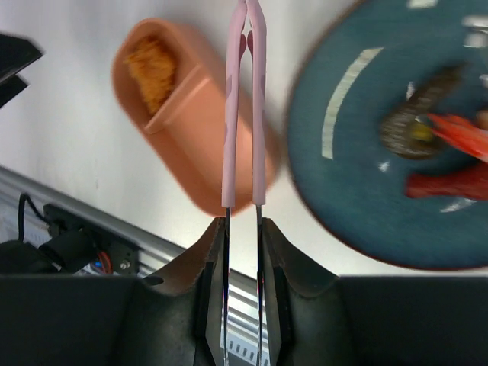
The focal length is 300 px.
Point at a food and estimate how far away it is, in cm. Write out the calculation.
Position in the image: (151, 64)
Edges: (137, 82), (175, 62)
Size in the image = √((175 - 137)² + (82 - 62)²) = 43 px
Real size ≈ 4.1 cm
Depth = focal length · real size / size in the image = 300 · 4.1 / 43 = 28.6 cm
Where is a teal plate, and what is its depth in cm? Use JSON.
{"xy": [349, 181], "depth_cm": 25.7}
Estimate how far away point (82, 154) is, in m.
0.417
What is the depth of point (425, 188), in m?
0.224
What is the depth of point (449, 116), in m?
0.201
